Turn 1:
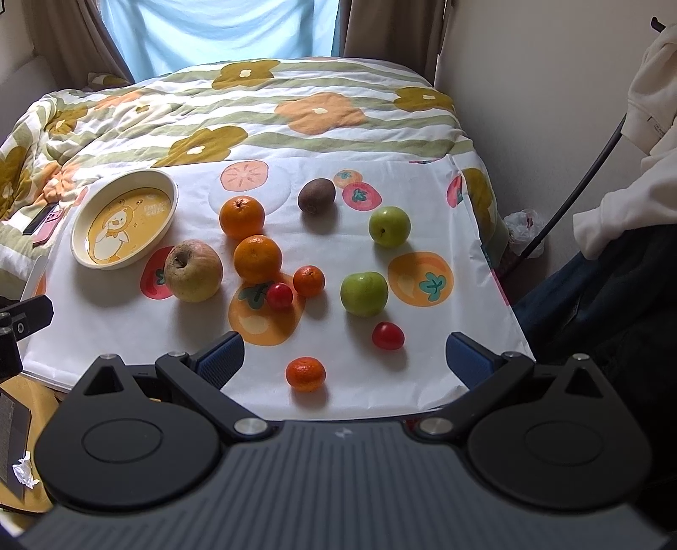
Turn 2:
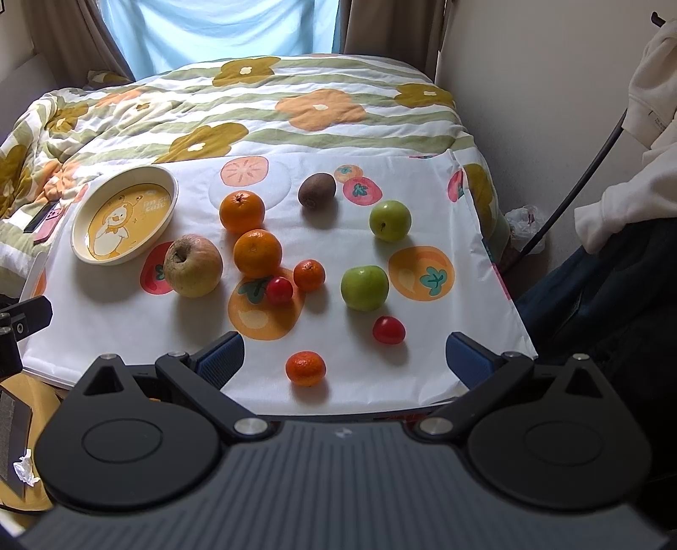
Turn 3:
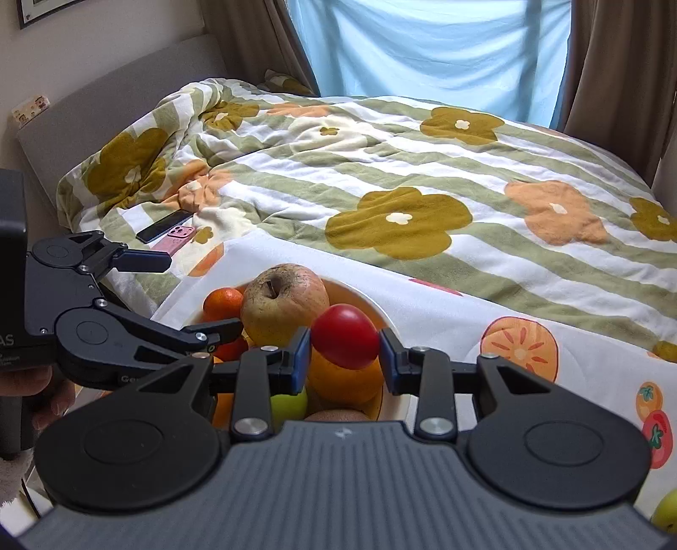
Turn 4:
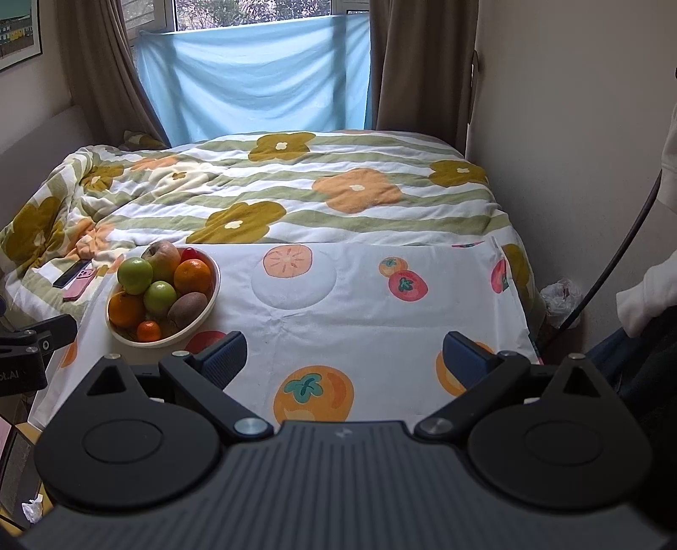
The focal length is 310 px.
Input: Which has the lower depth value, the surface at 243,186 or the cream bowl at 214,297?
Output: the cream bowl at 214,297
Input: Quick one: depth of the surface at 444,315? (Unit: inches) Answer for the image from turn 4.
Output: 16.8 inches
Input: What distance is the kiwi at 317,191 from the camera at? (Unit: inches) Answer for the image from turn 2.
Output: 16.7 inches
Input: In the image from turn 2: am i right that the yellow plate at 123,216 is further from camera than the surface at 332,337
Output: yes
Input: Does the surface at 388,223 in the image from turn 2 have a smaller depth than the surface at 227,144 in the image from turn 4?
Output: yes
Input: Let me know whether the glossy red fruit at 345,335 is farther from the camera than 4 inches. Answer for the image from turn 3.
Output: yes
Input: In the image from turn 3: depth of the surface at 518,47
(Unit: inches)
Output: 37.6 inches
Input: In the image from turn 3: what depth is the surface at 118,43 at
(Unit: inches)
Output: 31.8 inches
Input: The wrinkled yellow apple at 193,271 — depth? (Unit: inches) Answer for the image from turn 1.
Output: 12.5 inches
